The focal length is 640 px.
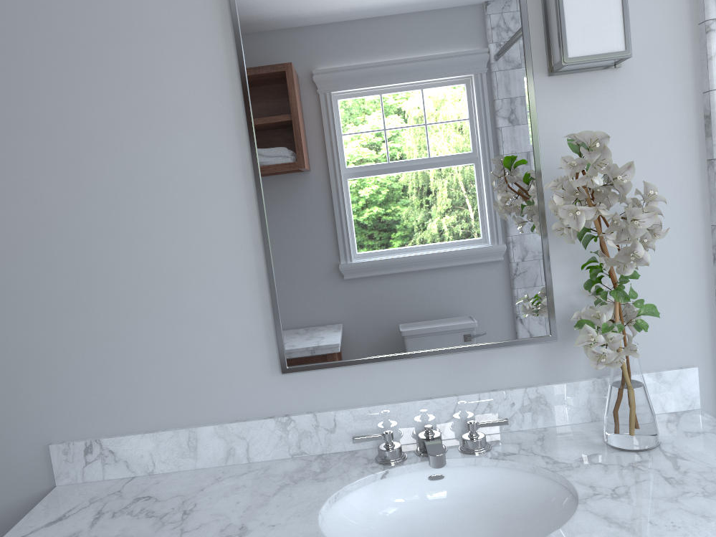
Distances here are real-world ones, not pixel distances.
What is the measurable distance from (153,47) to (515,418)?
1278 mm

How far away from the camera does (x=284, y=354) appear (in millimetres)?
1584

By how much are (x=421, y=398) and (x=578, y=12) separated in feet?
3.24

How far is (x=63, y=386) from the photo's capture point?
1625mm

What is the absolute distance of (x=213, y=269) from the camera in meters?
1.59

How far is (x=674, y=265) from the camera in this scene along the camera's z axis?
5.21 feet

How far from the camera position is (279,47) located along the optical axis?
1.51 m

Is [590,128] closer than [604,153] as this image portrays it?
No

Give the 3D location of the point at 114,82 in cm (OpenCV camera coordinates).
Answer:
(-59, -45, 154)

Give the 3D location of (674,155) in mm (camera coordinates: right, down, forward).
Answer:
(777, -276, 1557)

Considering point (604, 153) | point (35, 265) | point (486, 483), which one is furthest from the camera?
point (35, 265)

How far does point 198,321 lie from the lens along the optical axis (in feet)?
5.27

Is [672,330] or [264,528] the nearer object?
[264,528]

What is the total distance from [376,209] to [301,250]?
0.69 feet

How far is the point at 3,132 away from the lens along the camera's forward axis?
156cm

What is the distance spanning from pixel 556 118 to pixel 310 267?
702 mm

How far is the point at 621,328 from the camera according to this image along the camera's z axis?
1.34 m

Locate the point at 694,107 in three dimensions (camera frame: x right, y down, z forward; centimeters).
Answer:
(82, -39, 154)

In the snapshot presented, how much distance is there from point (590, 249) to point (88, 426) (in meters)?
1.35

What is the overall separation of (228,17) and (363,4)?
326mm

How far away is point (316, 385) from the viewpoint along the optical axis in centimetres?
162

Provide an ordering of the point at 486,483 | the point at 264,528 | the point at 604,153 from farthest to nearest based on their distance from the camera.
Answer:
1. the point at 486,483
2. the point at 264,528
3. the point at 604,153

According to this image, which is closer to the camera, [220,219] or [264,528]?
[264,528]
